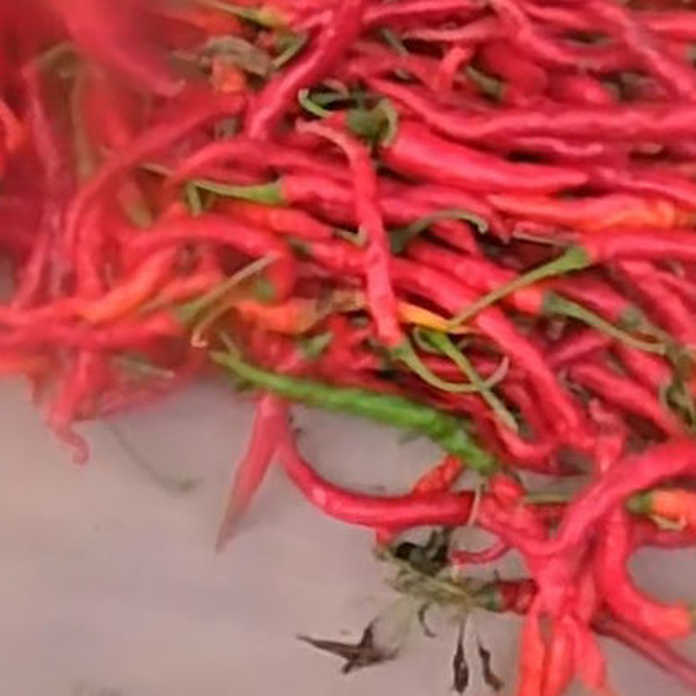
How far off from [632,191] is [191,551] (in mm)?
218

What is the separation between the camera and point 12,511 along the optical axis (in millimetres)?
525

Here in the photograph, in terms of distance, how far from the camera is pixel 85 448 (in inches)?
20.40

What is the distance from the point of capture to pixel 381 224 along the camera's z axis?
463 mm

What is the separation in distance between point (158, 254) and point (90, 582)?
13.4cm

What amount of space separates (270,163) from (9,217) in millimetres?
120

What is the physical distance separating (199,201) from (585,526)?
7.33 inches

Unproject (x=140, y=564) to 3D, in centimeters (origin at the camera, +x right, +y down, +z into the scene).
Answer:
(-8.2, 8.6, 51.4)

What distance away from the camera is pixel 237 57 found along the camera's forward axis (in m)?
0.52

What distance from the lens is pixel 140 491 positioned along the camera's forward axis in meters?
0.52

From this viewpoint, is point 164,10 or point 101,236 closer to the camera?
point 101,236

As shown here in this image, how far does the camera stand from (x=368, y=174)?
0.47 meters

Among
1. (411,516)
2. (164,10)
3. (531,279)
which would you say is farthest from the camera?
(164,10)

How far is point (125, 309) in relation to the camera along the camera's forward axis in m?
0.49

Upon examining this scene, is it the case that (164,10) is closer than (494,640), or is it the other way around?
(494,640)

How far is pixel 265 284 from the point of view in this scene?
46.2cm

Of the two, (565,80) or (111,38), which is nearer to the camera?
(565,80)

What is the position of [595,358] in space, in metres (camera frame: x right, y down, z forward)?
(0.095, 0.004, 0.498)

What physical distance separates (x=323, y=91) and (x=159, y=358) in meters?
0.12

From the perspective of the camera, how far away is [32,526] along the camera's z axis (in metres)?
0.52

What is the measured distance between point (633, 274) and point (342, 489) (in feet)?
0.47

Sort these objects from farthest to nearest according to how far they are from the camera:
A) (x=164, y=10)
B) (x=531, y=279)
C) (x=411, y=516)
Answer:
(x=164, y=10)
(x=411, y=516)
(x=531, y=279)

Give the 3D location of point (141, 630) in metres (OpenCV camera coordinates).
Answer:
(-0.081, 0.110, 0.506)
